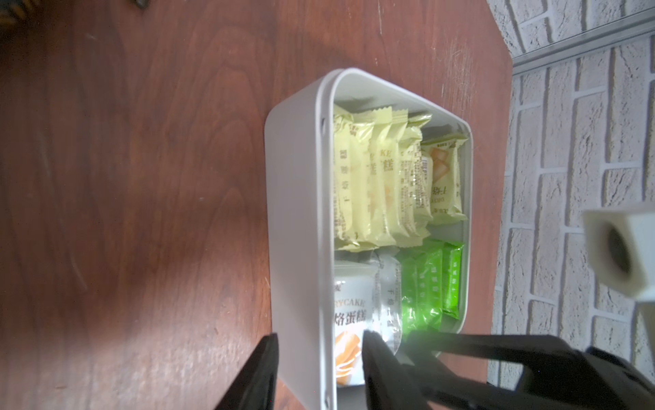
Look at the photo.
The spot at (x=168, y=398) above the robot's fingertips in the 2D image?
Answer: no
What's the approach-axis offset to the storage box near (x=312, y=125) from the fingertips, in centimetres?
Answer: 5.2
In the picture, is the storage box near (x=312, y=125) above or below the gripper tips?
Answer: above
